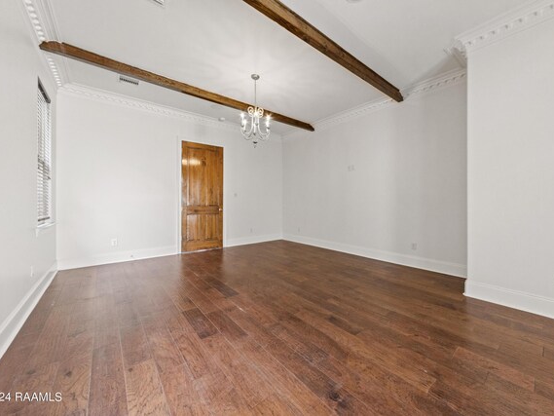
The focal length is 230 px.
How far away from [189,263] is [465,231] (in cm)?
452

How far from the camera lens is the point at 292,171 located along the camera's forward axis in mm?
6501

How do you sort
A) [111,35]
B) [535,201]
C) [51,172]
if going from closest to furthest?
[535,201], [111,35], [51,172]

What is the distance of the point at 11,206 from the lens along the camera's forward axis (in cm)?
207

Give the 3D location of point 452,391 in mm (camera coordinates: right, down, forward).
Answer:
(1038, 1081, 1325)

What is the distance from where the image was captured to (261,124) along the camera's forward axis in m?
5.62

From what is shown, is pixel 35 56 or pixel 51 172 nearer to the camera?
pixel 35 56

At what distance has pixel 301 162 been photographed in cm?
622

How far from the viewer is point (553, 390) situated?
4.33 feet

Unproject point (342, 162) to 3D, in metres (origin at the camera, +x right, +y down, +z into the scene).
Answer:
(1.49, -1.03, 5.17)

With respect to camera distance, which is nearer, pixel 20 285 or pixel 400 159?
pixel 20 285

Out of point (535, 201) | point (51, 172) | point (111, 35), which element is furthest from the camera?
point (51, 172)

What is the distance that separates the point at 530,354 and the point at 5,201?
166 inches

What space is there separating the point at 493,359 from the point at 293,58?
3.69 meters

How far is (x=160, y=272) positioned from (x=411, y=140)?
4.74 metres

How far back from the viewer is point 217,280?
11.0 feet

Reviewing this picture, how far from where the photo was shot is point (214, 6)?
2.33 m

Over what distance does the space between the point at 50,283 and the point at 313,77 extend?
4736 mm

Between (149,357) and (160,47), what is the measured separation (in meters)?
3.34

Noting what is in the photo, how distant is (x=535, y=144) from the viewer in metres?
2.25

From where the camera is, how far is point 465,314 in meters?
2.23

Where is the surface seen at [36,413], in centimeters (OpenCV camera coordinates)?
(-126, 108, 128)

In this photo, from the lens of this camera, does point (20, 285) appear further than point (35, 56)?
No
